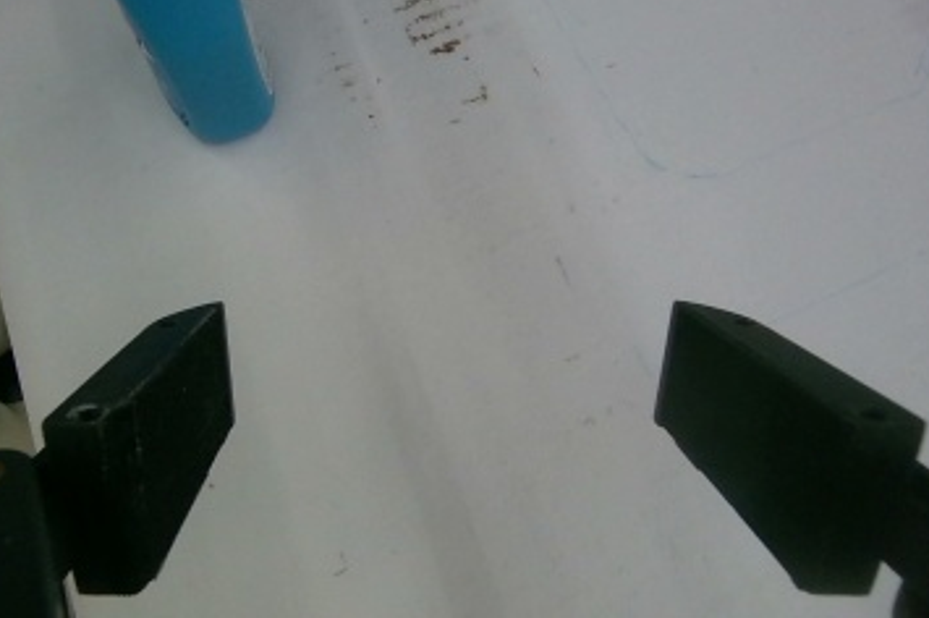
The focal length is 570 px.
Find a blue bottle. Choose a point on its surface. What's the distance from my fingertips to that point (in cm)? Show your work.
Where the fingertips would meet: pixel (435, 347), depth ≈ 11.2 cm
Blue bottle: pixel (189, 22), depth ≈ 19.1 cm
Ahead = object depth - fingertip depth = 19.1 - 11.2 = 7.9 cm
Right of the fingertips ≈ -7.7 cm
Down from the fingertips ≈ -10.4 cm
Distance = √(ahead² + right² + down²) = √(7.9² + (-7.7)² + (-10.4)²) = 15.2 cm
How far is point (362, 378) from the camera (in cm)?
24.2
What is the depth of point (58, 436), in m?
0.065
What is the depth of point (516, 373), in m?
0.244
